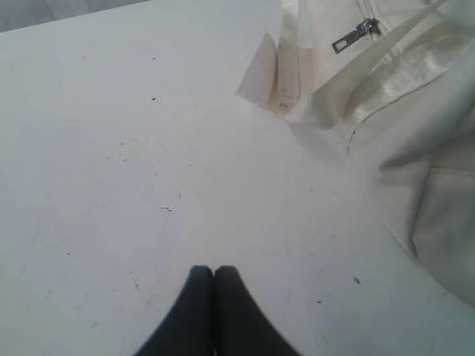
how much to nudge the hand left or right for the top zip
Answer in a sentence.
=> Measured left/right from the fingertips, the top zip sits 12.2 cm to the right.
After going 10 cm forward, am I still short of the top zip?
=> yes
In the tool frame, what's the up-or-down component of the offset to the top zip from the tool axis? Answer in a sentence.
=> The TCP, moving up or down in the tool frame to center on the top zip, needs to go 7.3 cm up.
